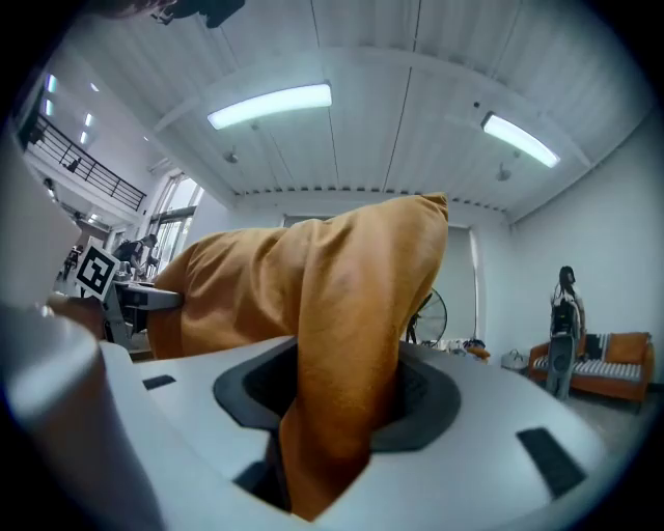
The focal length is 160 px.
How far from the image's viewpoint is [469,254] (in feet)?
7.671

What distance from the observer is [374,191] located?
2458 mm

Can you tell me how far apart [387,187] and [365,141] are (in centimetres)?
93.0

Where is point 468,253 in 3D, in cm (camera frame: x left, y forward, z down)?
(-242.1, 234.5, -15.1)

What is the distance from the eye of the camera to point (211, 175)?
2.044 meters

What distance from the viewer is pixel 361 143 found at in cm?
158.0

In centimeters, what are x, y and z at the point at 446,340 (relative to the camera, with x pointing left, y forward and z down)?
(-173.7, 199.2, 124.0)

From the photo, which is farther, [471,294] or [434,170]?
[471,294]

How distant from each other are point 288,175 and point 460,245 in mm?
3188

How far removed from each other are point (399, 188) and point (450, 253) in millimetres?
1438

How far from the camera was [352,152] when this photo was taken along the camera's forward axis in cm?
173.7

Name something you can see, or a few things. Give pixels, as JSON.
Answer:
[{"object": "orange fabric", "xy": [349, 363]}]

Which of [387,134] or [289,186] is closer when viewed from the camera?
[387,134]

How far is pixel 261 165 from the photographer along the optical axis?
1988 millimetres

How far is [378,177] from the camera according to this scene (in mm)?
2135

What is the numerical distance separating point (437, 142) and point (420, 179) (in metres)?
0.688

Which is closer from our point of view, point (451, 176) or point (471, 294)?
point (451, 176)

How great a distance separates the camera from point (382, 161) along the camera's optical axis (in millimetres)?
1809
